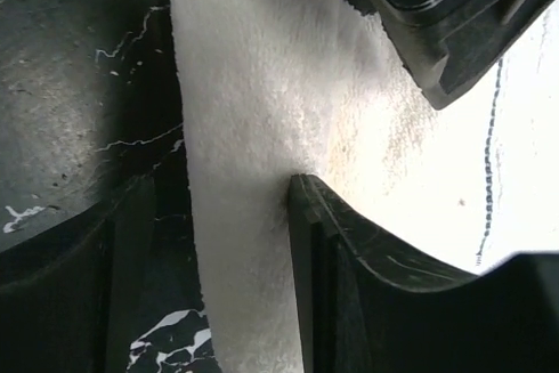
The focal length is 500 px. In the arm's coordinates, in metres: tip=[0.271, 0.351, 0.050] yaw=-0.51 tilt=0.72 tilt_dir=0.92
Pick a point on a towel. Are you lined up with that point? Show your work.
Towel: pixel (537, 168)
Spot straight below the gripper: (214, 166)
Error right in the picture ~ 0.128 m
Error up in the picture ~ -0.005 m
Picture right, in the arm's axes = (cos(yaw), sin(yaw)) = (cos(-0.51), sin(-0.51)) = (0.873, -0.488)
Picture up, in the arm's axes = (-sin(yaw), cos(yaw)) = (0.488, 0.873)
Move = error right * picture right + error up * picture up = 0.128 * (0.873, -0.488) + (-0.005) * (0.488, 0.873) = (0.109, -0.067) m
Goal = tip + move = (0.271, 0.351) + (0.109, -0.067) = (0.380, 0.284) m
Length of the move = sqrt(0.109**2 + (-0.067)**2) = 0.128 m
Lined up (within 0.02 m)? 0.128 >= 0.02, so no
